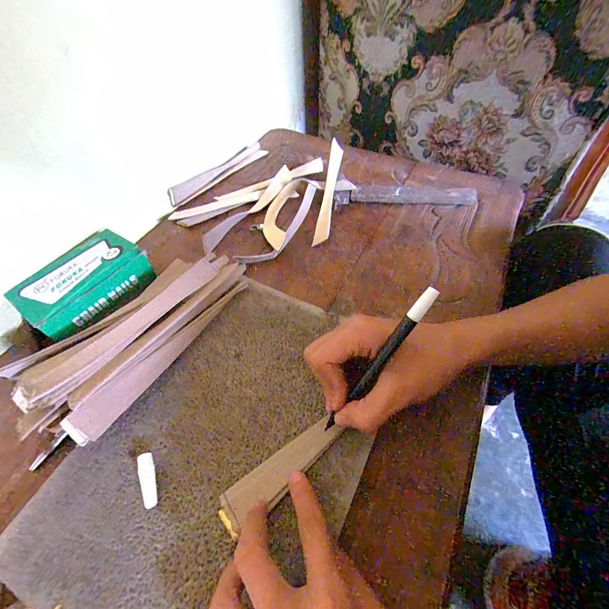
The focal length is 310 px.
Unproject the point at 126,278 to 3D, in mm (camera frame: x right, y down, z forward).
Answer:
(-195, -29, 335)

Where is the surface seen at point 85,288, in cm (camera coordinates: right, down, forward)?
(-22.3, -1.6, 31.1)

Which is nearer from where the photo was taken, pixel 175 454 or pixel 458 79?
pixel 175 454

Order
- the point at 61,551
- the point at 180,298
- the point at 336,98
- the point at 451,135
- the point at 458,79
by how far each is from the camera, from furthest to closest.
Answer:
1. the point at 336,98
2. the point at 451,135
3. the point at 458,79
4. the point at 180,298
5. the point at 61,551

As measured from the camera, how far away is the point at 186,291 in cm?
31.0

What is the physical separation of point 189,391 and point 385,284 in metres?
0.244

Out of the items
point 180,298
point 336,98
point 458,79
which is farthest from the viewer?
point 336,98

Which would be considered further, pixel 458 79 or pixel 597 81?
pixel 458 79

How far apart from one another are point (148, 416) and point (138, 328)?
3.04 inches

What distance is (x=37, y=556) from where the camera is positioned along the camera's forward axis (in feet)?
0.693

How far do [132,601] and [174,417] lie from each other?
0.115 m

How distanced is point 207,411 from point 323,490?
11.5cm

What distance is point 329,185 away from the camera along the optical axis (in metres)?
0.437

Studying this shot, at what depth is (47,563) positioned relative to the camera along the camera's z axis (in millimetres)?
209

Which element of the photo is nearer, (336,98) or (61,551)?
(61,551)

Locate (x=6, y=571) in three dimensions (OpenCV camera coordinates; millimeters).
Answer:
(-200, 180, 206)

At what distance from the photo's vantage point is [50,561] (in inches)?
8.24

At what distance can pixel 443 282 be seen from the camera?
0.370 meters

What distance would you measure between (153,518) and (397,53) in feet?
2.107

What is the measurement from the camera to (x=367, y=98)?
0.537 m

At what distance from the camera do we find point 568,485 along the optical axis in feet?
1.192

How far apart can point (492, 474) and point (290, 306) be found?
23.34 inches

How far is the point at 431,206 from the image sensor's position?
0.445 m
